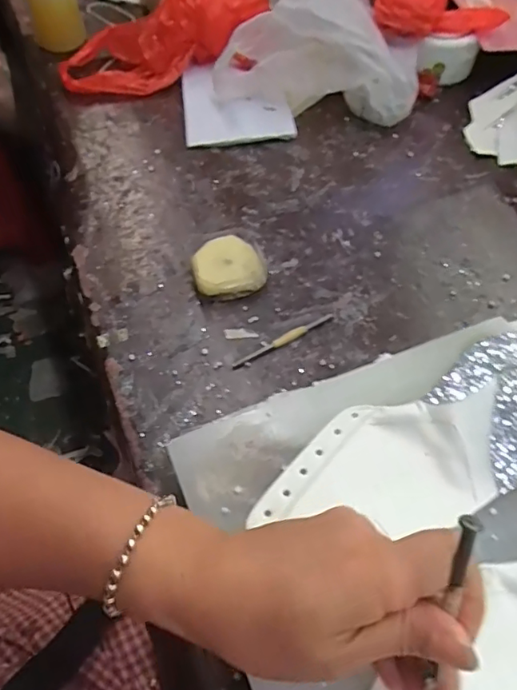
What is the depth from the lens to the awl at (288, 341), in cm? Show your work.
Edges: (232, 368), (332, 313)
Actual span across the line of sight ≈ 9.5 cm
Span in the image = √((332 - 232)² + (368 - 313)²) = 114 px
Focal length ≈ 540 px
Depth = focal length × actual span / span in the image = 540 × 9.5 / 114 = 45.0 cm
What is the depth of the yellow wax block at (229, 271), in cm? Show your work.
Edges: (191, 267), (267, 267)
Actual span across the line of sight ≈ 7.0 cm
Span in the image = 267 - 191 = 76 px
Depth = focal length × actual span / span in the image = 540 × 7.0 / 76 = 49.7 cm
